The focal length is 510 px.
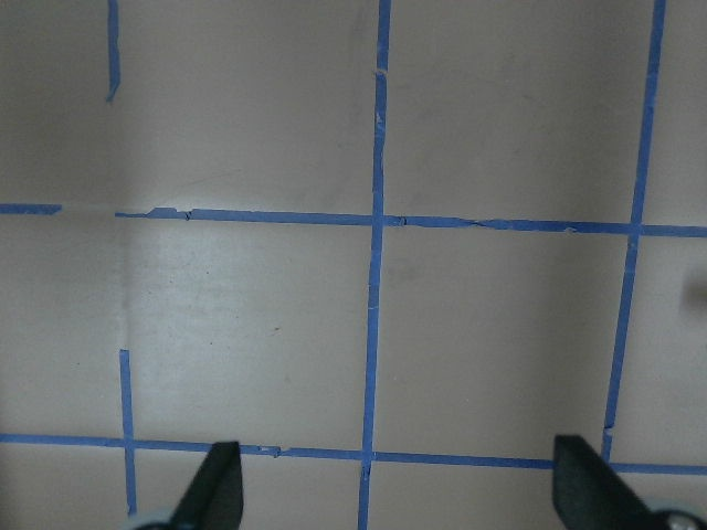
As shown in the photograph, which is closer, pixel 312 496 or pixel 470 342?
pixel 470 342

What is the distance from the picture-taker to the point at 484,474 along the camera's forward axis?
0.52m

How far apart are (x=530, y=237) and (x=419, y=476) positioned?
265 millimetres

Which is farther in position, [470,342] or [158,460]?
[158,460]

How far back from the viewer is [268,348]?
0.51 metres

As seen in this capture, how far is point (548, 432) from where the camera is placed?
51.2 centimetres

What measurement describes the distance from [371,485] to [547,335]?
0.769 feet

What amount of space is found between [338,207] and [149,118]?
19.2cm

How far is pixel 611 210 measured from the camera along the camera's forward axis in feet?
1.55

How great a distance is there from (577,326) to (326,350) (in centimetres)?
24.3

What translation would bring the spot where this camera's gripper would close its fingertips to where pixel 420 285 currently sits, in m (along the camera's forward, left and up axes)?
(0.332, -0.050, 0.038)

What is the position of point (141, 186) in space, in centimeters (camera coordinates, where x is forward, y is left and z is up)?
(48.5, 20.2, 7.5)

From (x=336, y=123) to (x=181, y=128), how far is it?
14.3 cm

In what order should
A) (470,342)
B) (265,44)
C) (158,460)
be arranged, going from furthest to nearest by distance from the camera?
1. (158,460)
2. (470,342)
3. (265,44)

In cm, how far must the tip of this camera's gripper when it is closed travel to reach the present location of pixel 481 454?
39.9

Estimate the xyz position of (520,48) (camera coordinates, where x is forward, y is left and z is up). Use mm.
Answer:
(452, -145, 192)

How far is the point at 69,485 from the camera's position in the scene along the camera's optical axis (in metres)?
0.54

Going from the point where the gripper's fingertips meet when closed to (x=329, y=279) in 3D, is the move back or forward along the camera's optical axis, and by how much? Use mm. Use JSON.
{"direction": "forward", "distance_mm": 334}

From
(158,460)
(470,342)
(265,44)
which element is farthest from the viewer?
(158,460)

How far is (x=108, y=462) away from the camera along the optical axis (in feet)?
1.75

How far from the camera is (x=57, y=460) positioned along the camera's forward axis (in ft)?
1.76

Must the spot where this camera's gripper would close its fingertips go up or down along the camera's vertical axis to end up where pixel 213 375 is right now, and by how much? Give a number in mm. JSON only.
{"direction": "down", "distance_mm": 54}

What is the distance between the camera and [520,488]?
52.4 cm

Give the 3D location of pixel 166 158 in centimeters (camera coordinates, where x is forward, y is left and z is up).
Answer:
(48.0, 17.7, 10.0)

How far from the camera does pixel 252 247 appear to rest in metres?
0.49

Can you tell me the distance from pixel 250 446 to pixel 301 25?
0.41m
